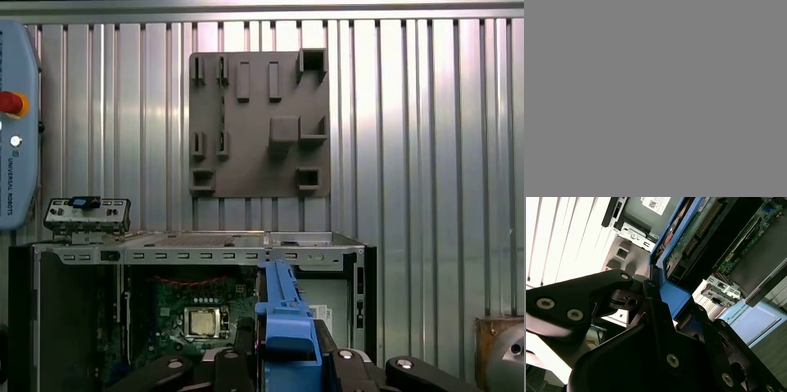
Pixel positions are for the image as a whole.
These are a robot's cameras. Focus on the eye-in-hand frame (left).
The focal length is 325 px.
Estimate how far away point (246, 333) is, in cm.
13.3
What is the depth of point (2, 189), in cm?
44.5
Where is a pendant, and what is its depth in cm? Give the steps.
Location: (16, 122)
Opposite edges: (19, 24), (19, 226)
Apparent span = 226 - 24 = 202 px
True span ≈ 28.4 cm
Distance = focal length × true span / apparent span = 325 × 28.4 / 202 = 45.7 cm
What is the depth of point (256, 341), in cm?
12.9
